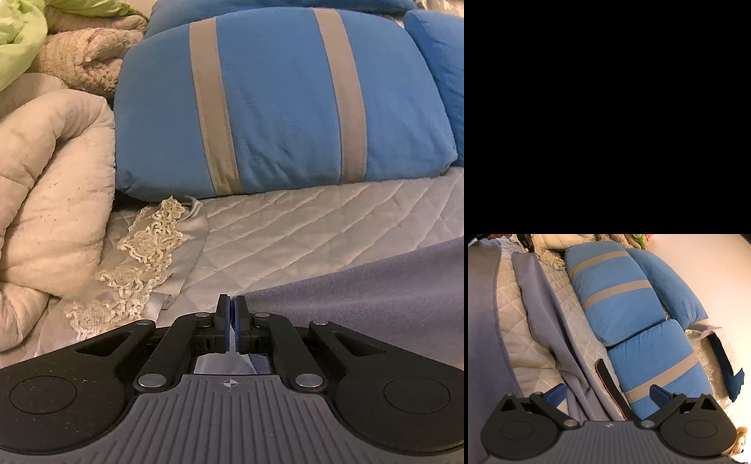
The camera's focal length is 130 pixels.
- i need the depth for the strap near 609,388
- 37.3 cm.
- Depth estimate for the spot at pixel 551,274, please.
- 42.0 cm.
- How far apart are the strap near 609,388 and the spot at pixel 593,299 in real space, point to point?
- 34.9 cm.
- How far back from the lens is the spot at pixel 593,315?
- 49.4 cm.
- The spot at pixel 532,400 — depth?
- 7.2 cm.
- What distance separates the spot at pixel 593,299 from the camera?
- 49.7 cm.
- Find the distance between the spot at pixel 512,332 and the spot at pixel 646,401.
- 42.3 cm.
